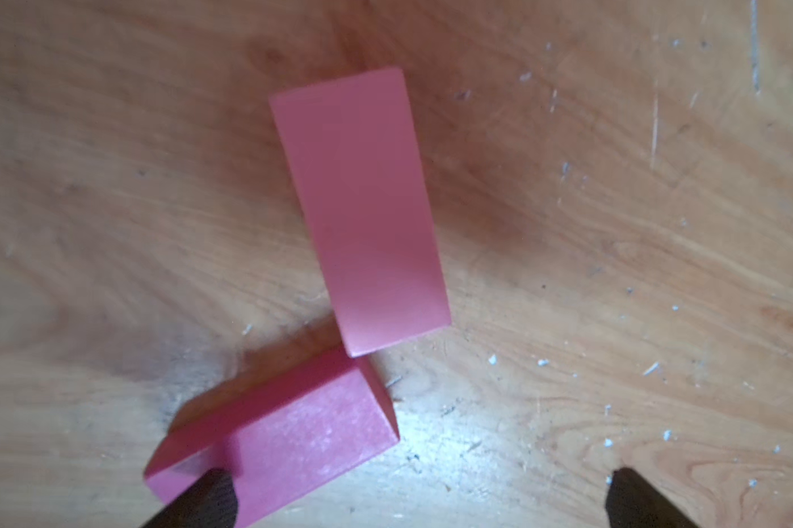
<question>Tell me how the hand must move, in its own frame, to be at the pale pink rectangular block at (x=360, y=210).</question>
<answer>You'd move 1.4 cm left, 6.0 cm up and 2.2 cm forward.</answer>
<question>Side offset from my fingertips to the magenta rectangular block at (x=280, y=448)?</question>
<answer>3.6 cm left, roughly.</answer>
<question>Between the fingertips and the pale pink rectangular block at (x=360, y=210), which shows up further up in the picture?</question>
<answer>The pale pink rectangular block at (x=360, y=210) is further up in the picture.</answer>
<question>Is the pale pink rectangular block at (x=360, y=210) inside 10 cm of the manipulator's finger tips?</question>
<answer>Yes.</answer>
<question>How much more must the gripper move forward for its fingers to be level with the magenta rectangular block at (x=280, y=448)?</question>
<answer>About 0.8 cm.</answer>
